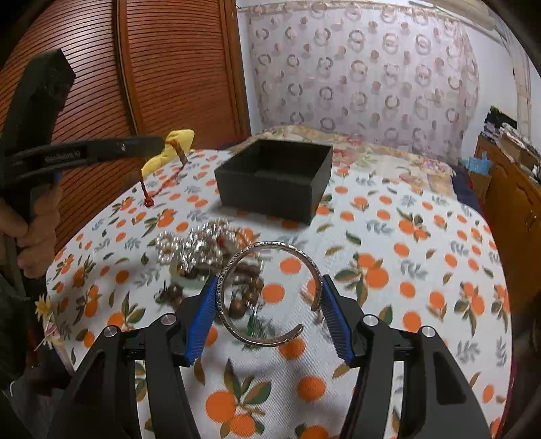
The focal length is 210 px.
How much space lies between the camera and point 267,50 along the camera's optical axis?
157.5cm

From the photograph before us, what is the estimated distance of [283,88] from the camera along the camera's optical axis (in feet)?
5.987

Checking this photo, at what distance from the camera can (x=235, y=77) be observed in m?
1.094

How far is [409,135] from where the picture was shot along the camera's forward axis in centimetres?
151.5

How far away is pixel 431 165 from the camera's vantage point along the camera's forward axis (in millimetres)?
951

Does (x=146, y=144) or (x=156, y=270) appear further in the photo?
(x=156, y=270)

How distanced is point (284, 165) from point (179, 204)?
18.3 centimetres

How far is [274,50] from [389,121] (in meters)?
1.344

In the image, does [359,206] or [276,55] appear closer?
[359,206]

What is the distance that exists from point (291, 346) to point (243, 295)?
60 millimetres

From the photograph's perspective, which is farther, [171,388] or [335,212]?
[335,212]

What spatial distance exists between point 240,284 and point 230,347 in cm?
6.2

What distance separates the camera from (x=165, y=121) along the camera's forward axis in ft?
2.654

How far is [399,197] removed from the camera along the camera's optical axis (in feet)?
0.905

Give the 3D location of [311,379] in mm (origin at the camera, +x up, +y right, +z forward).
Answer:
(-112, 31, 122)

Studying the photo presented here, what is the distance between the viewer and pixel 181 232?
258 millimetres

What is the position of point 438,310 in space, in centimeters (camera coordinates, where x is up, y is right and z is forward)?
(-8.0, 16.4, 14.0)
